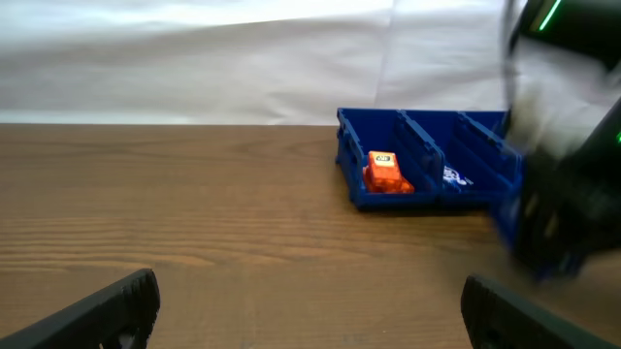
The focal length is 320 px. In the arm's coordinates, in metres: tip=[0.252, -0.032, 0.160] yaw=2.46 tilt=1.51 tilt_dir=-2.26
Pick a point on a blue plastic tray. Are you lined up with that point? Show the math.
Blue plastic tray: pixel (471, 155)
Spot straight below the gripper: below the image
Error right in the image ≈ 0.231 m
Error up in the image ≈ 0.359 m
Image right, in the arm's axes = (cos(yaw), sin(yaw)) = (cos(2.46), sin(2.46)) = (-0.777, 0.630)
Image up, in the arm's axes = (-sin(yaw), cos(yaw)) = (-0.630, -0.777)
Move = error right · image right + error up · image up = 0.231 · (-0.777, 0.630) + 0.359 · (-0.630, -0.777) = (-0.406, -0.133) m
Target = tip + move = (0.252, -0.032) + (-0.406, -0.133) = (-0.154, -0.165) m
Distance to move = √((-0.406)² + (-0.133)²) = 0.427 m
Lined up (within 0.02 m)? 0.427 ≥ 0.02, so no
